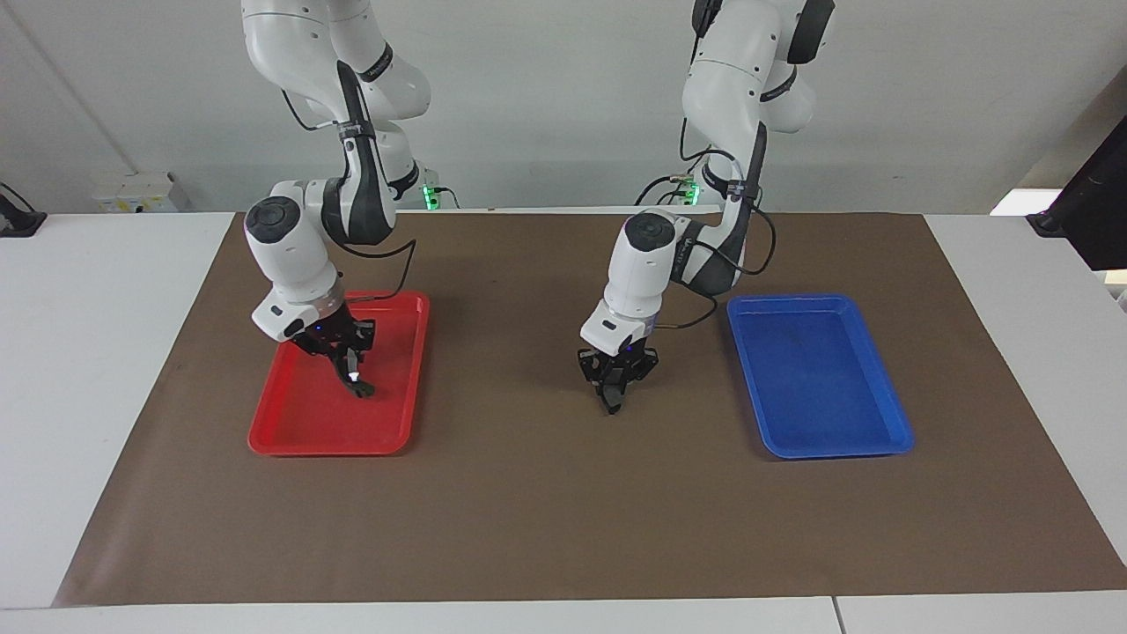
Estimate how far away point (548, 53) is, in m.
1.585
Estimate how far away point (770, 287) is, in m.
1.133
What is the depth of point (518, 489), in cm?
87.8
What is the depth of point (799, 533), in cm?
84.4
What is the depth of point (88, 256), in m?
1.140
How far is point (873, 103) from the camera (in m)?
1.763
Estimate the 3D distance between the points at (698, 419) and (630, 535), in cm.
23.8
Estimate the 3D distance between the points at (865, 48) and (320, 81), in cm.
158.6
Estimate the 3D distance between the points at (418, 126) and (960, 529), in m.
1.717
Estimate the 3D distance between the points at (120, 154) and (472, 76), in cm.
120.4
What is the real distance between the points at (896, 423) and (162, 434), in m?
1.259
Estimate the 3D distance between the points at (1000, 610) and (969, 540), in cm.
9.7
